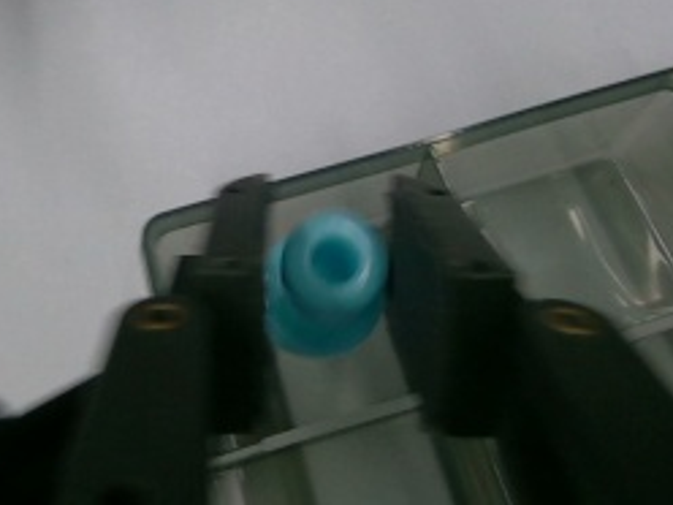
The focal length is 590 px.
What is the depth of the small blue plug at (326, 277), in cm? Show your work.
Real size ~ 2.3 cm
Edge pixels: (320, 357), (331, 214)
Size in pixels = sqrt((331 - 320)**2 + (357 - 214)**2) = 143 px
Distance from the camera = focal length * real size / size in pixels = 590 * 2.3 / 143 = 9.5 cm
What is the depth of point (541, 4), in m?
0.192
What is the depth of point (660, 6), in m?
0.188
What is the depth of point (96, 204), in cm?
17.5
